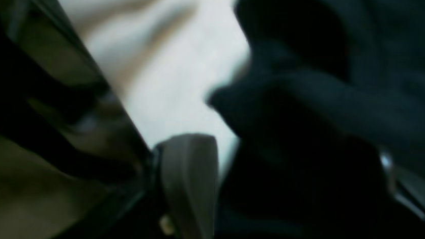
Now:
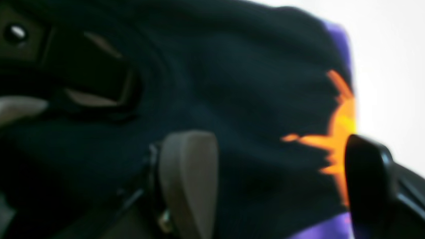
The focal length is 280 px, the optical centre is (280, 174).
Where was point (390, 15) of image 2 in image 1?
out of view
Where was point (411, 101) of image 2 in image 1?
out of view
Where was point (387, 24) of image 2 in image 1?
out of view
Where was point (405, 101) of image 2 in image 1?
out of view
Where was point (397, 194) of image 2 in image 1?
on the gripper
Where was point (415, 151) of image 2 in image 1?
out of view
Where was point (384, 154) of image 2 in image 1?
on the gripper
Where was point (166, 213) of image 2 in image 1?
on the gripper
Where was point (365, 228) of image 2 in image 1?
on the gripper
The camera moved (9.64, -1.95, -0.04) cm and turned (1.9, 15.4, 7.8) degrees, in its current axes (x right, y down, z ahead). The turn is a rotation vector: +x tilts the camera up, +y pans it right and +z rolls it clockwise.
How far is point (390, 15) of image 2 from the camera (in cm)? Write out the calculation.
Match in image 1: out of view, so can't triangulate
Depth ~ 29.2 cm
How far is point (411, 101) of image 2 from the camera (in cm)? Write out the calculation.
Match in image 1: out of view, so can't triangulate
Depth ~ 25.8 cm
